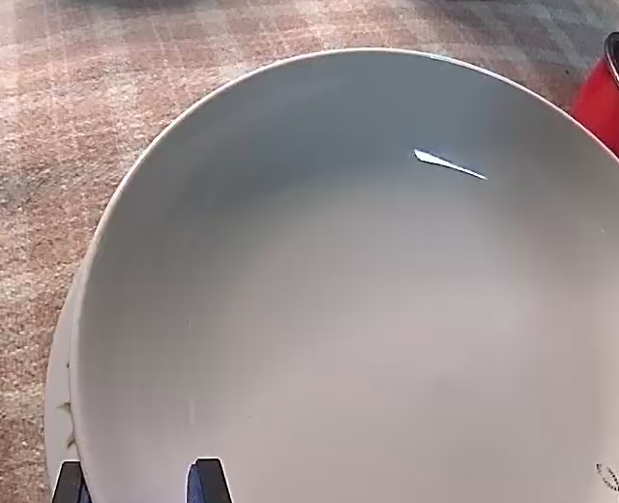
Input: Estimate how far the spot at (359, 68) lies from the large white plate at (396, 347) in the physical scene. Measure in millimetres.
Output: Roughly 79 millimetres
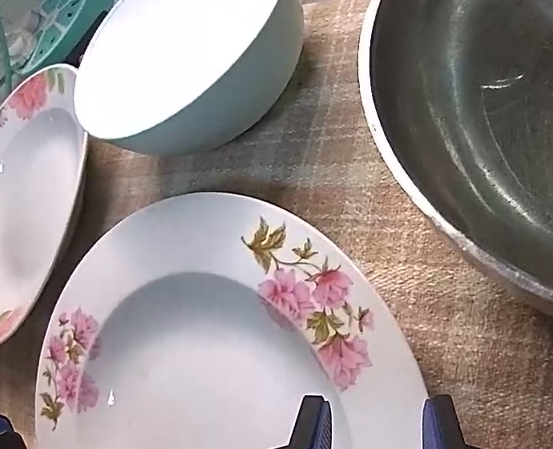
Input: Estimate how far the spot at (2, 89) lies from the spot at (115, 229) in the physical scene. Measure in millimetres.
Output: Roughly 386 millimetres
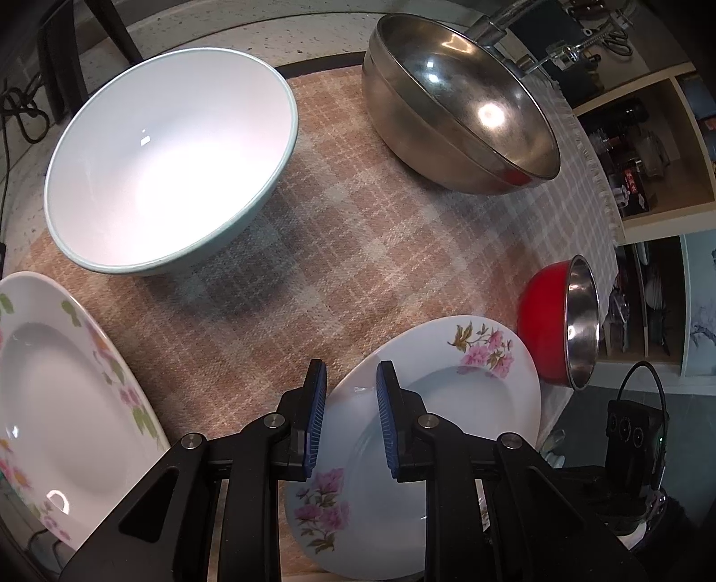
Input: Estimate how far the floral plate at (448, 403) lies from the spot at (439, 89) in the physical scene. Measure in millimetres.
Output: Roughly 208 millimetres
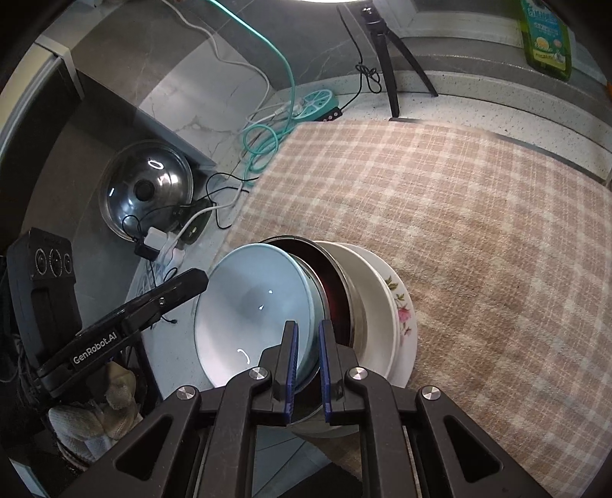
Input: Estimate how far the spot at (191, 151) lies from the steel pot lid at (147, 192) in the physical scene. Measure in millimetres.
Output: Roughly 163 millimetres
